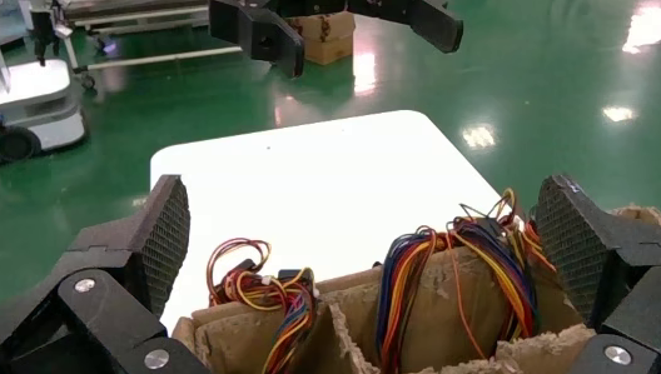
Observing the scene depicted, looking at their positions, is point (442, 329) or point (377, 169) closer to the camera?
point (442, 329)

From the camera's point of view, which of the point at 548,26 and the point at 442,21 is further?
the point at 548,26

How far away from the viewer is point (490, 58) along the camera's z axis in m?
3.241

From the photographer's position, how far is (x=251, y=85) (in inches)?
120.21

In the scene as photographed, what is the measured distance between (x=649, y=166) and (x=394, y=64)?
147.2cm

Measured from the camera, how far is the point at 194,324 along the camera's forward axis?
383 millimetres

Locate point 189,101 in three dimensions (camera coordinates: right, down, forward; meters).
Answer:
(-0.758, -0.459, 2.908)

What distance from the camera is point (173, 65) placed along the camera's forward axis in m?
3.296

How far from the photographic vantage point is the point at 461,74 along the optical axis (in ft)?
10.143

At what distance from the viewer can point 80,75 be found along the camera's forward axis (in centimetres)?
312.1

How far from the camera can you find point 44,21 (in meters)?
2.094

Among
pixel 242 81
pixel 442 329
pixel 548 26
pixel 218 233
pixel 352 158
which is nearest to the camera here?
pixel 442 329

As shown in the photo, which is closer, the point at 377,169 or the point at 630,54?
the point at 377,169

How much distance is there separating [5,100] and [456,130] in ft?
6.579

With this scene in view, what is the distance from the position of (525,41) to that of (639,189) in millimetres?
1533

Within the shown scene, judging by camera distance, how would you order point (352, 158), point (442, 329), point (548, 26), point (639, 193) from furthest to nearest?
point (548, 26), point (639, 193), point (352, 158), point (442, 329)

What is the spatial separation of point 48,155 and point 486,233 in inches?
100.18

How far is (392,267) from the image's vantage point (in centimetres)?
41.2

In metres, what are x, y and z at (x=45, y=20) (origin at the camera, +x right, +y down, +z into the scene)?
(-1.121, -0.655, 2.096)

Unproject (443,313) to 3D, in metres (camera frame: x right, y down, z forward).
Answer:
(0.091, 0.102, 0.448)

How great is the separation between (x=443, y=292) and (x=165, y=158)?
765 mm

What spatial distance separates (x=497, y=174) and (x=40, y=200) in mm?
1919

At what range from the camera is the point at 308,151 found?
1063 mm
